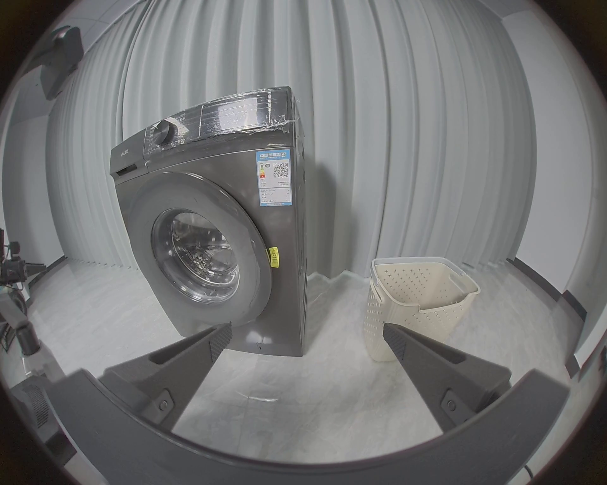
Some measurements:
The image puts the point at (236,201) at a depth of 331 mm.
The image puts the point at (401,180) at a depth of 800 mm.
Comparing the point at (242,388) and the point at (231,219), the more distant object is the point at (242,388).
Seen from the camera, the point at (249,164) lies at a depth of 294 mm.
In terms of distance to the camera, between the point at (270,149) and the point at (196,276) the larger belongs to the point at (196,276).
